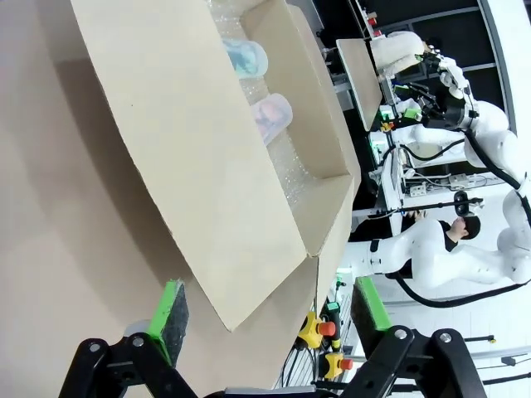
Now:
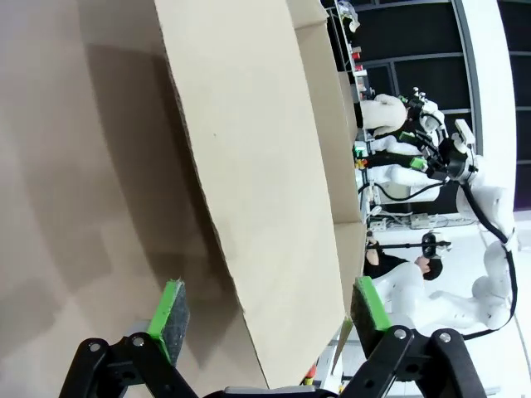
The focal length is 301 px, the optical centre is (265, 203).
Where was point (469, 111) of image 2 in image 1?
[494, 65]
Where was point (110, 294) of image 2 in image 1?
[84, 229]
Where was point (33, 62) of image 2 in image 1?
[20, 82]
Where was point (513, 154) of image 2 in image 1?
out of view
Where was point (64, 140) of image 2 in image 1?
[46, 128]
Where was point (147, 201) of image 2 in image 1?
[112, 162]
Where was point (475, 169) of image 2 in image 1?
[476, 114]
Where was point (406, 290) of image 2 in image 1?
[425, 246]
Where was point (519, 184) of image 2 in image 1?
out of view
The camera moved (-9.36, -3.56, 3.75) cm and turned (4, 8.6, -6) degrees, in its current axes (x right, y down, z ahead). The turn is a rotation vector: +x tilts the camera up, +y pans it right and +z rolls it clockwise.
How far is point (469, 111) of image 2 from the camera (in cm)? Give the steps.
In image 1: (494, 65)
Lens distortion: too large to triangulate
Depth by eye ~ 350.2 cm
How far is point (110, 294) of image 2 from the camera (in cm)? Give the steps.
In image 1: (84, 229)
Lens distortion: too large to triangulate
Depth by eye ~ 15.8 cm
